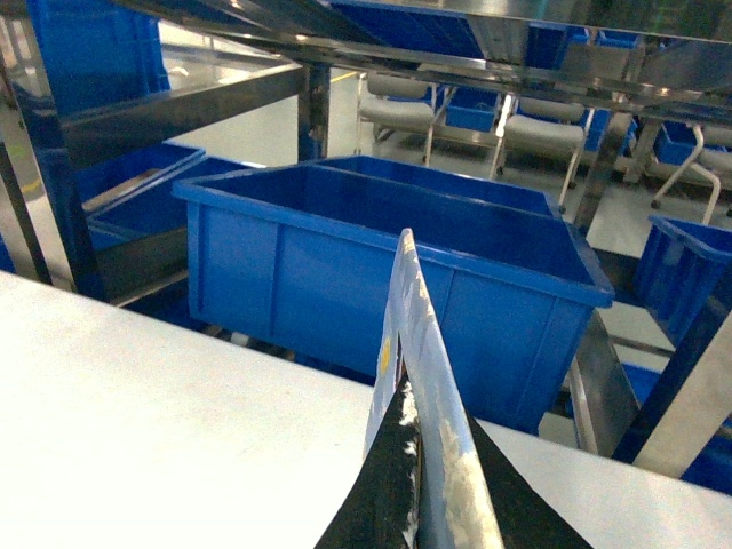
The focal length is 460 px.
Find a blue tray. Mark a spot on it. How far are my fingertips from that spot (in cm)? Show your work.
Where the fingertips would meet: at (416, 388), depth ≈ 10.0 cm
Blue tray: at (293, 245), depth ≈ 49.5 cm
Forward = object depth - fingertip depth = 49.5 - 10.0 = 39.5 cm
Right of the fingertips ≈ -9.8 cm
Down from the fingertips ≈ -6.5 cm
Straight-line distance = √(forward² + right² + down²) = √(39.5² + (-9.8)² + (-6.5)²) = 41.2 cm
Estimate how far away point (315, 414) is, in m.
0.406
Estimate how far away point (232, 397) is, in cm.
41.6
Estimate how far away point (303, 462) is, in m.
0.366
